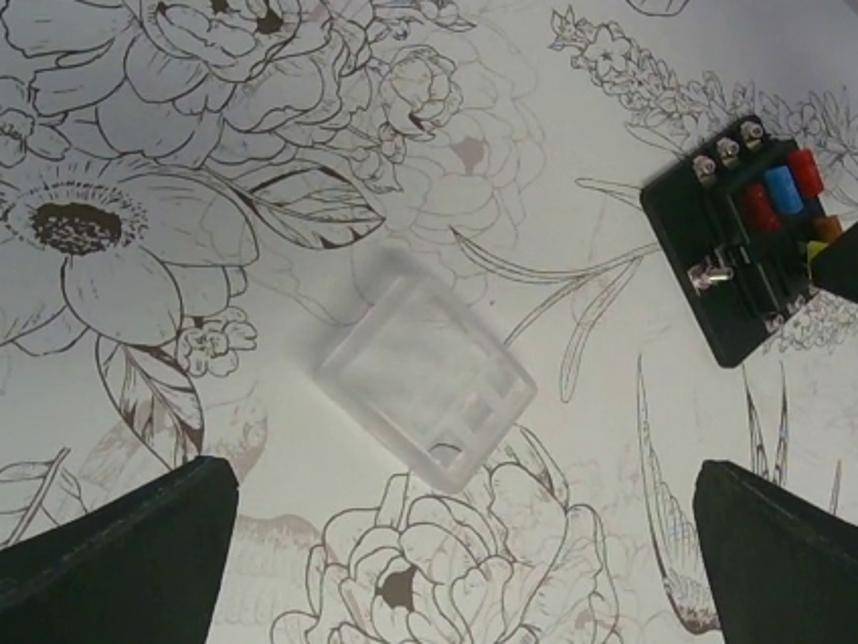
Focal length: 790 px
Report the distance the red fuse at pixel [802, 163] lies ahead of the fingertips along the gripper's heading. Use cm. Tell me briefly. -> Something like 18.6 centimeters.
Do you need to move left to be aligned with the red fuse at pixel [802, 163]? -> Nope.
